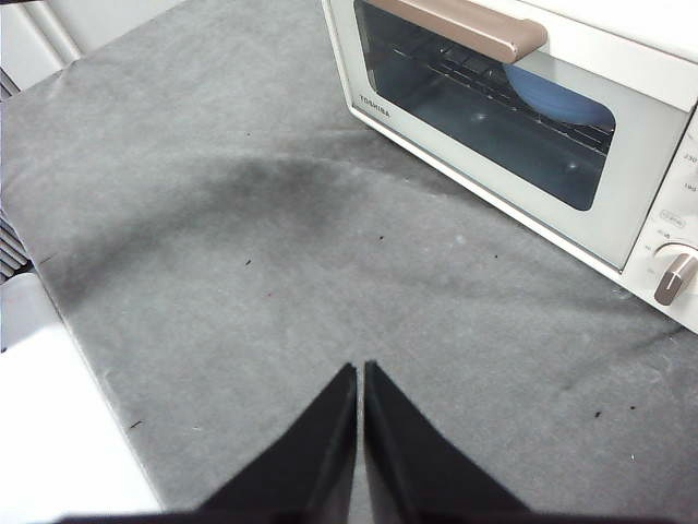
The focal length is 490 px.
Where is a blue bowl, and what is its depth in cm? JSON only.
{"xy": [592, 111], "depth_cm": 27.2}
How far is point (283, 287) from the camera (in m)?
0.425
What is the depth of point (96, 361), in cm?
41.4
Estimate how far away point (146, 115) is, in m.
0.606
